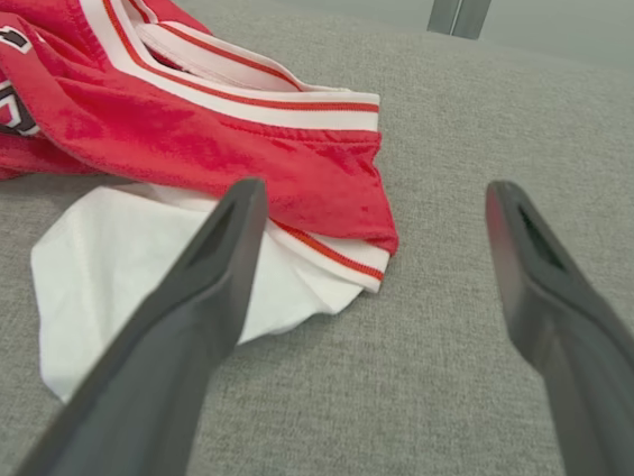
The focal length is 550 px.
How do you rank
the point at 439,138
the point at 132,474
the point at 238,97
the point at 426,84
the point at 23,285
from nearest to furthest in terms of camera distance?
the point at 132,474
the point at 23,285
the point at 238,97
the point at 439,138
the point at 426,84

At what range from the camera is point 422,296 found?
0.701ft

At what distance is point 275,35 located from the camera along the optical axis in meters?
0.357

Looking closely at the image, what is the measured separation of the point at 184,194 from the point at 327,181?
0.052 m

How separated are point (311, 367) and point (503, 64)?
28.5 cm

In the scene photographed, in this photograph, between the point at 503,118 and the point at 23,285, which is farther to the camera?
the point at 503,118

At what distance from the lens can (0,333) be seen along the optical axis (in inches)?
7.42

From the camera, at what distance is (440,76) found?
1.121 ft

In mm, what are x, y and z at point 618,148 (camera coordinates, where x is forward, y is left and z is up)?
(303, -177, 52)

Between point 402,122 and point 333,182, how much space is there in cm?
10.2

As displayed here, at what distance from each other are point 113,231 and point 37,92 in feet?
0.193

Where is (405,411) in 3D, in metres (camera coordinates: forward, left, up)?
(0.185, -0.029, -0.056)

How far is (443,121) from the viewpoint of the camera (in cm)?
29.7

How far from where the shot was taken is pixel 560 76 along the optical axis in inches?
14.74

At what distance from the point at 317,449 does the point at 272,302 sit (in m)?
0.046

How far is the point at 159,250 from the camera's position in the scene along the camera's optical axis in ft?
0.598

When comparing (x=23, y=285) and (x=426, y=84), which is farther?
(x=426, y=84)

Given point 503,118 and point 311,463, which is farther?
point 503,118

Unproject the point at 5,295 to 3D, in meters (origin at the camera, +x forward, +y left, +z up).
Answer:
(0.197, 0.106, -0.019)

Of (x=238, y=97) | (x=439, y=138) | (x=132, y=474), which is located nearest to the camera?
(x=132, y=474)

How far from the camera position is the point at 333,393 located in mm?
186

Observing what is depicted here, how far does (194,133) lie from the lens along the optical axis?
0.205 meters

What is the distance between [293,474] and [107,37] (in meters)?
0.204
